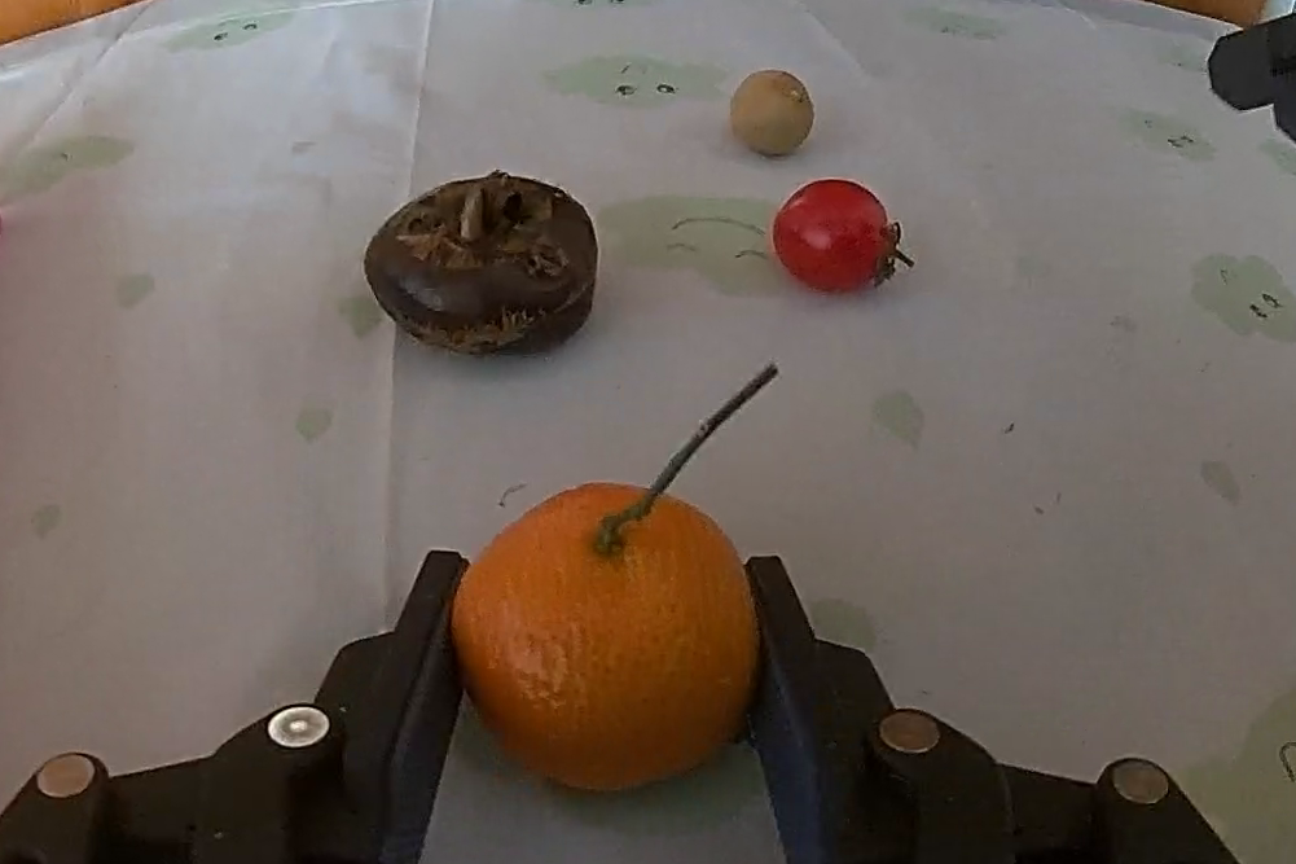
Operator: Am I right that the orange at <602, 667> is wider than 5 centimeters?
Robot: No.
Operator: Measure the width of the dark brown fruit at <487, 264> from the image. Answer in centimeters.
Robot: 4.8
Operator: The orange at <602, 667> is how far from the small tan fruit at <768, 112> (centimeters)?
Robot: 18.3
